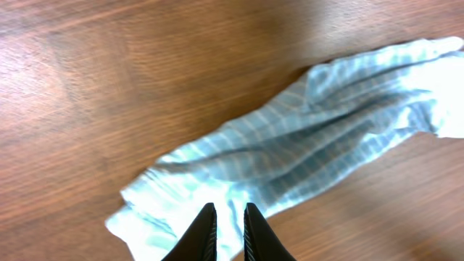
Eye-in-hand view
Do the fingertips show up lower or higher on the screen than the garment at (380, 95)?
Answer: In the picture, the fingertips appear lower than the garment at (380, 95).
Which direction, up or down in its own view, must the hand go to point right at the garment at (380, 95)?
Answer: In the picture, up.
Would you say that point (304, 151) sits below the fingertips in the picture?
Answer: No.
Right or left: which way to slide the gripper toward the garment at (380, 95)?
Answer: Looks like right.
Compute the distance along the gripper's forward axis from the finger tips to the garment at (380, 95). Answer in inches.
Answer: Looks like 4.4 inches.
